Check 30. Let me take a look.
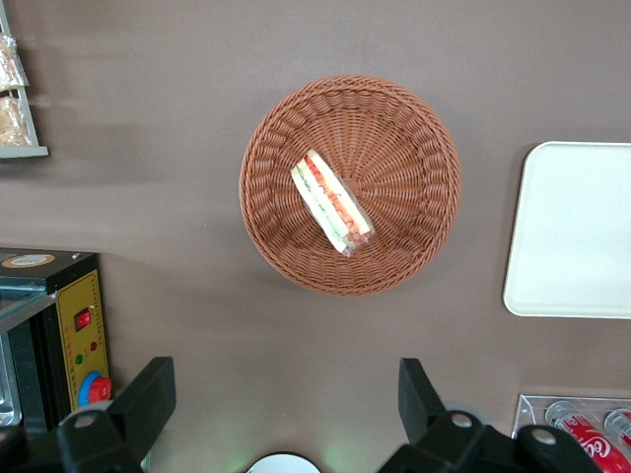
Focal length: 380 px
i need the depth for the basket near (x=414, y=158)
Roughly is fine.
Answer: Roughly 53 cm
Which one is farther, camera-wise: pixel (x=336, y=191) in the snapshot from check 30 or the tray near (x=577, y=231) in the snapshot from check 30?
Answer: The tray near (x=577, y=231) in the snapshot from check 30
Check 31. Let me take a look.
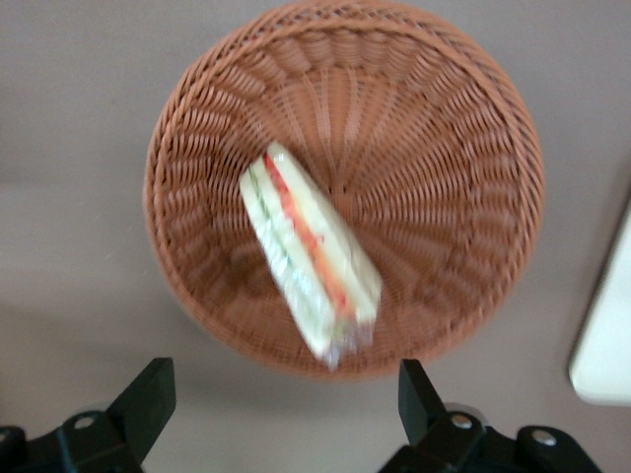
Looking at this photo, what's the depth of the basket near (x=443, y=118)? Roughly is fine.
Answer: Roughly 29 cm
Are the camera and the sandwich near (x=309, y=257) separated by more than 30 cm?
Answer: No
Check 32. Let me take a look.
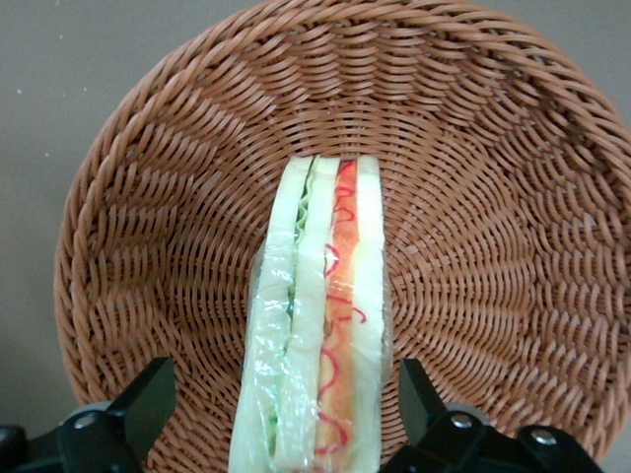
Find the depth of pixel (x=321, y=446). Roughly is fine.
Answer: Roughly 12 cm
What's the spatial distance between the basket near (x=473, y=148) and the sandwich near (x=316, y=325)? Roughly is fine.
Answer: Roughly 14 cm
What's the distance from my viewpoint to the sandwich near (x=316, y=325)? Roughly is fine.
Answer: Roughly 14 cm
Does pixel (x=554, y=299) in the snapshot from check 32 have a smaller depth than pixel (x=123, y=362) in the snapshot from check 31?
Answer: Yes
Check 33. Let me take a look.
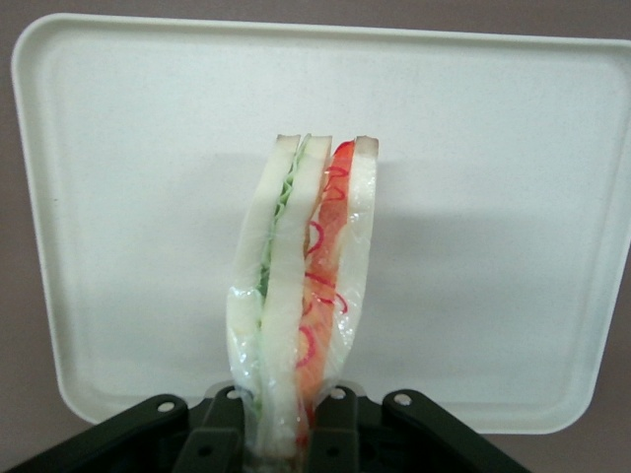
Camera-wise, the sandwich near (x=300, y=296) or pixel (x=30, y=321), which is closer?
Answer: The sandwich near (x=300, y=296)
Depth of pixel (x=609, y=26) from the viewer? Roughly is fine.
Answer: Roughly 22 cm
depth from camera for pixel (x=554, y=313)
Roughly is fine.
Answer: Roughly 27 cm
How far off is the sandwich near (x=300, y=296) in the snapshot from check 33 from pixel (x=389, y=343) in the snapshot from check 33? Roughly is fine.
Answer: Roughly 18 cm
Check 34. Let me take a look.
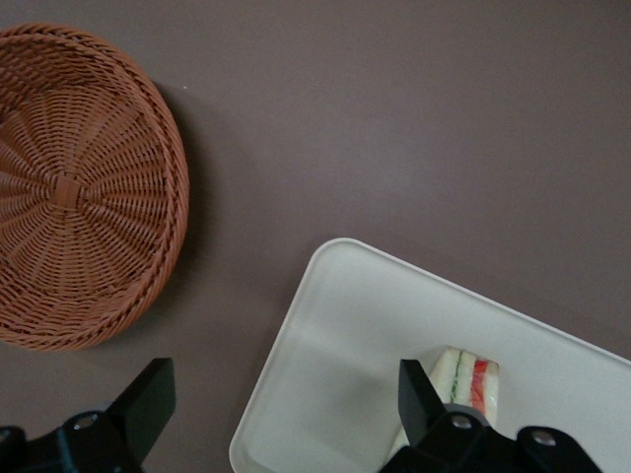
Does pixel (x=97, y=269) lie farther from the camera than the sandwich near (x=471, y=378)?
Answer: Yes
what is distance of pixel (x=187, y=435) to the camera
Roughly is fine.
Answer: Roughly 39 cm
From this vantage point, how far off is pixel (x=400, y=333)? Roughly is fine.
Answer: Roughly 35 cm
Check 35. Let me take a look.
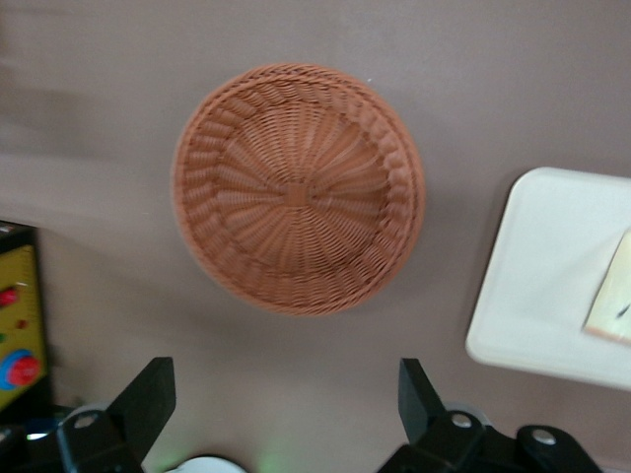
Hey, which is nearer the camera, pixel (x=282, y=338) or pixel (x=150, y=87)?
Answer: Pixel (x=150, y=87)
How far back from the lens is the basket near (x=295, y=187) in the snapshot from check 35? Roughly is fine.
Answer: Roughly 47 cm
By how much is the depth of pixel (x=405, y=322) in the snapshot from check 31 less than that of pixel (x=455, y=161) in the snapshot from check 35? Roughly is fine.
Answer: 11 cm
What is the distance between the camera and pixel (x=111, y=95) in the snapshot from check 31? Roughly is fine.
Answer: Roughly 30 cm
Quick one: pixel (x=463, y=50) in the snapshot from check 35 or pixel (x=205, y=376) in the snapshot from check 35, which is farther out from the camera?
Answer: Pixel (x=205, y=376) in the snapshot from check 35
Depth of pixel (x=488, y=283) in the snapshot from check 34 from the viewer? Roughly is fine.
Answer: Roughly 34 cm
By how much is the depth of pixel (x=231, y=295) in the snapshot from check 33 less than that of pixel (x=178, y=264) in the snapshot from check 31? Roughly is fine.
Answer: 19 cm
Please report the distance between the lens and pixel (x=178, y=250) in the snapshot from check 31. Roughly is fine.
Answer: Roughly 30 cm
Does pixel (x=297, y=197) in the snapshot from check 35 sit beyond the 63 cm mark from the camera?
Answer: No
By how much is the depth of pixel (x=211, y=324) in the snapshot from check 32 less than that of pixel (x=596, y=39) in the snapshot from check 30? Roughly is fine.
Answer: 27 cm
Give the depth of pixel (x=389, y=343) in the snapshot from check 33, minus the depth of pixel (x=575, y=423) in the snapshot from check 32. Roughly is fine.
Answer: 7 cm
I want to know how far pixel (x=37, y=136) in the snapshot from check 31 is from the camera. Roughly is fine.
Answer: Roughly 32 cm
